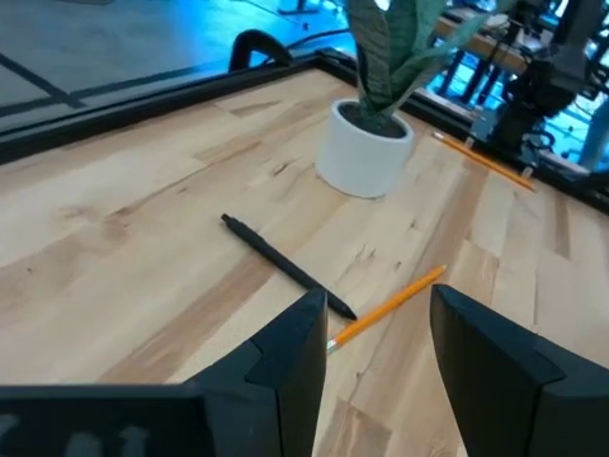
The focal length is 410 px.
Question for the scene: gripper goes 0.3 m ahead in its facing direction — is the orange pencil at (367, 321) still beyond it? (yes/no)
no
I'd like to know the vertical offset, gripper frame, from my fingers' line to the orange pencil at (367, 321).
Around 0.120 m down, I think.
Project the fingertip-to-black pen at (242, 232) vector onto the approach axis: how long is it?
Approximately 0.234 m.
